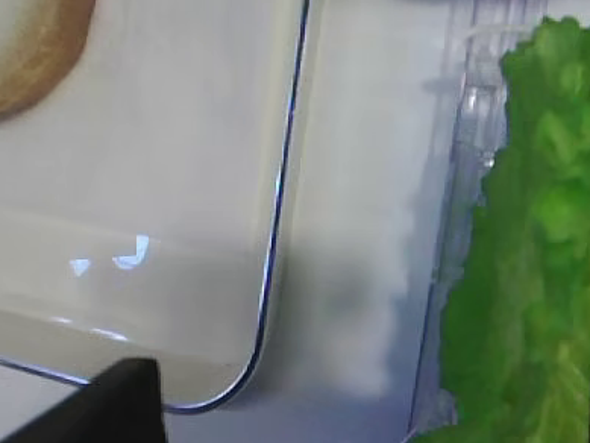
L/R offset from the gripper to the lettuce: Right: 3.3 cm.
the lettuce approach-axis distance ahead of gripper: 1.9 cm.
